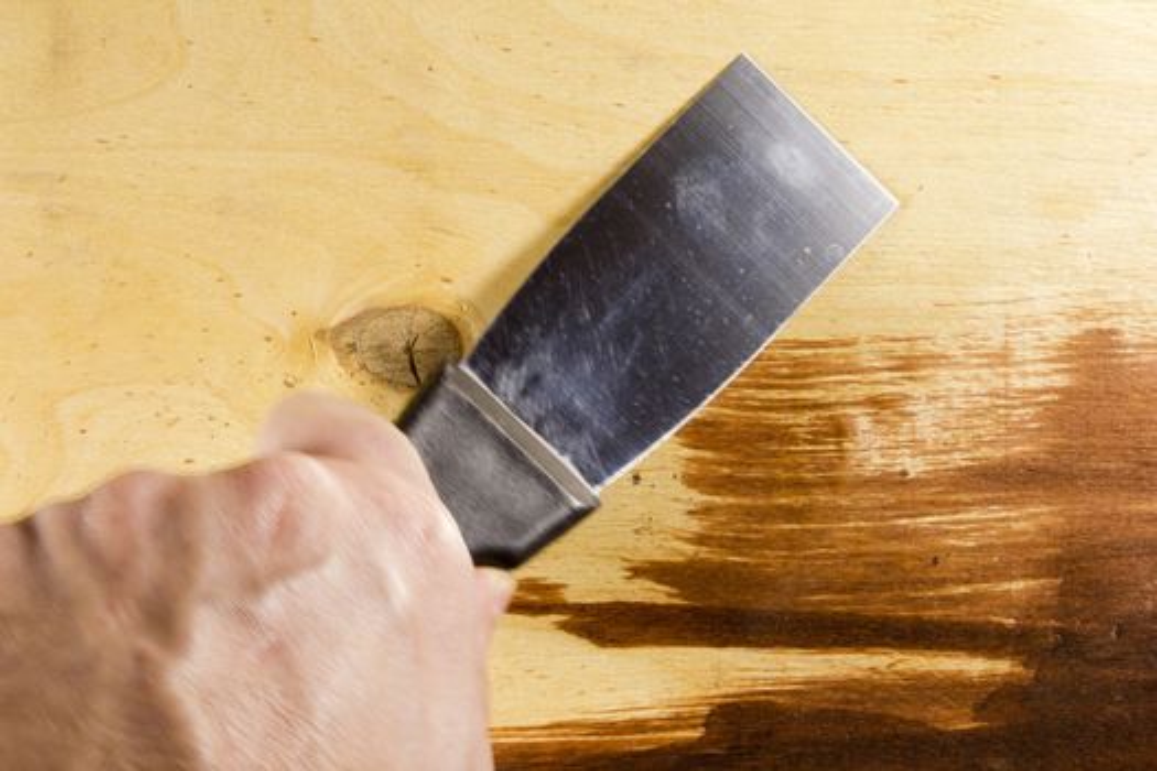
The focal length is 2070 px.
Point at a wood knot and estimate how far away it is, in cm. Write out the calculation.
Pixel: (397, 344)
Opposite edges: (329, 342), (461, 346)
Size in the image = √((461 - 329)² + (346 - 342)²) = 132 px
Real size ≈ 2.8 cm
Depth = focal length · real size / size in the image = 2070 · 2.8 / 132 = 43.9 cm
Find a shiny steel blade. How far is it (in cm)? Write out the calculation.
Pixel: (679, 274)
Opposite edges: (530, 424), (820, 128)
Size in the image = √((820 - 530)² + (424 - 128)²) = 414 px
Real size ≈ 8.7 cm
Depth = focal length · real size / size in the image = 2070 · 8.7 / 414 = 43.5 cm
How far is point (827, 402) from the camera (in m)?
0.447
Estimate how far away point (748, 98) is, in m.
0.439
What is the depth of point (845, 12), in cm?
45.0
